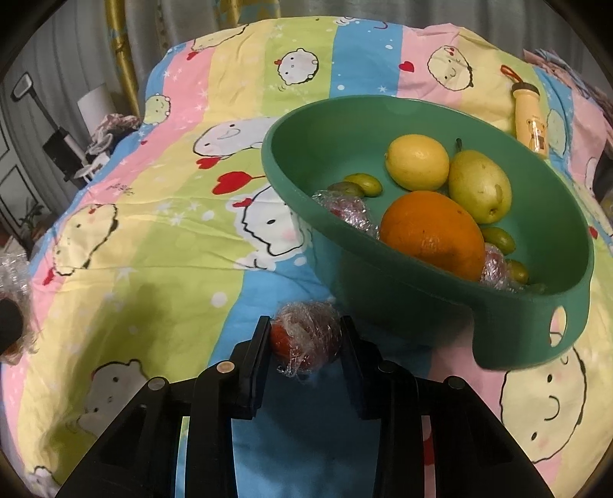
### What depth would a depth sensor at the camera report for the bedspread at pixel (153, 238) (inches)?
7.4 inches from the camera.

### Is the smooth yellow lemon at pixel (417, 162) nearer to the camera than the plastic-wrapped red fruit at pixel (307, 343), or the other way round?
Going with the plastic-wrapped red fruit.

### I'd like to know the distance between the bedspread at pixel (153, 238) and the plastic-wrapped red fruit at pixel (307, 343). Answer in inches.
My estimate is 7.1 inches.

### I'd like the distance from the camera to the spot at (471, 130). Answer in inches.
Roughly 5.8 inches.

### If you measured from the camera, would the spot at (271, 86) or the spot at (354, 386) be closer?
Looks like the spot at (354, 386).

